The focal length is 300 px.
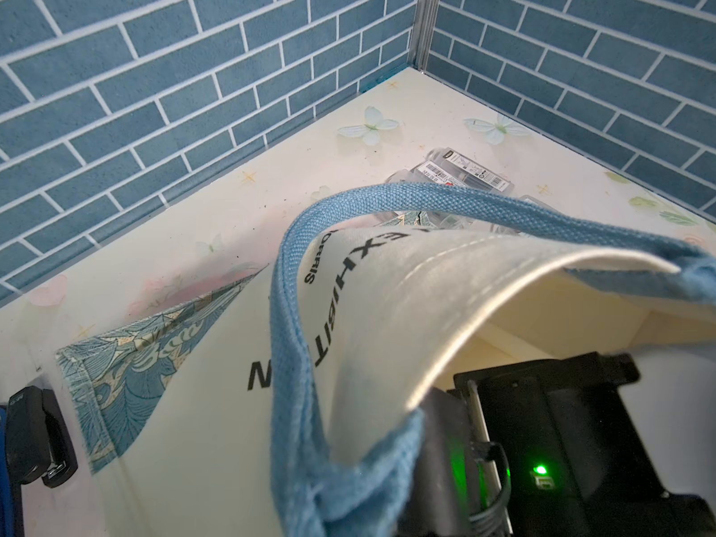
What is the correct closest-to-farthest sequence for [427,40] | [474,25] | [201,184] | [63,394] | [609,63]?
[63,394] → [201,184] → [609,63] → [474,25] → [427,40]

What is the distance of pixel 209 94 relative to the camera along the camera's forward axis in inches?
18.37

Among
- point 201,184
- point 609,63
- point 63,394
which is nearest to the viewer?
point 63,394

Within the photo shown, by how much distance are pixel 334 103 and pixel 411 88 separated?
0.546 ft

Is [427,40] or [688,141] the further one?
[427,40]

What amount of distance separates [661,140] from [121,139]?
849mm

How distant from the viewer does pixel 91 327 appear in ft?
1.202

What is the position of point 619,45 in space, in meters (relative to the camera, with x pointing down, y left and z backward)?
(-0.327, -0.408, -0.541)

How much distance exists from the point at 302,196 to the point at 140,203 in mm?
269

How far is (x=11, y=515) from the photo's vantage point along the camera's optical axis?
25.0 cm

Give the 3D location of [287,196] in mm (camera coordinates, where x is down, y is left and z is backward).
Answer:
(-110, 120, -499)

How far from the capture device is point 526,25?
2.006ft

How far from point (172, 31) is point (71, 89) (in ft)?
0.466

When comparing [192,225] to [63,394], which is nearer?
[63,394]

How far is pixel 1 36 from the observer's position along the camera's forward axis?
0.287 metres

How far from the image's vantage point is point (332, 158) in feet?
1.815

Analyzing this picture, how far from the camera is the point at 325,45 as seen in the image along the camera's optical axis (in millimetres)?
575

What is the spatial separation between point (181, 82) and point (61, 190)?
22.1 cm

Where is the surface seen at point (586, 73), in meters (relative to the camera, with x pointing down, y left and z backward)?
(-0.315, -0.392, -0.585)

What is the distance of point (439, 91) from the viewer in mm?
681

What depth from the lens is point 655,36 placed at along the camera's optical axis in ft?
1.678

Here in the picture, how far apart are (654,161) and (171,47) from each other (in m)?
0.786

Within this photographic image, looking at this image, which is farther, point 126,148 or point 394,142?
point 394,142
